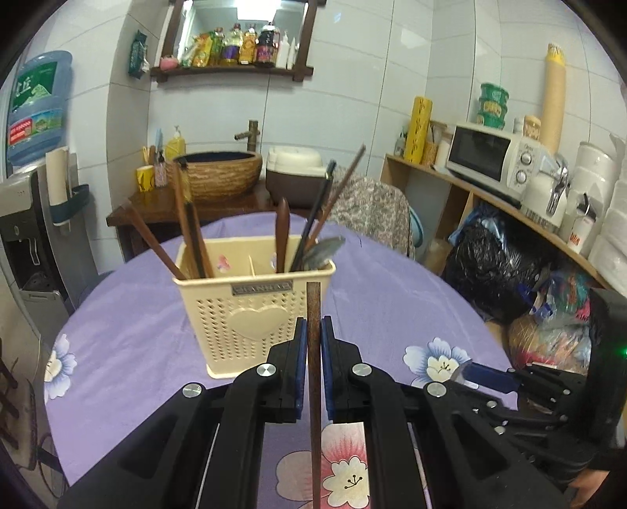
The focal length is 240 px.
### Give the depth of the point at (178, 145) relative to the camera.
34.4 in.

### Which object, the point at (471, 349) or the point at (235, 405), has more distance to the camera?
The point at (471, 349).

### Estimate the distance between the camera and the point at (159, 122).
32.7 in.

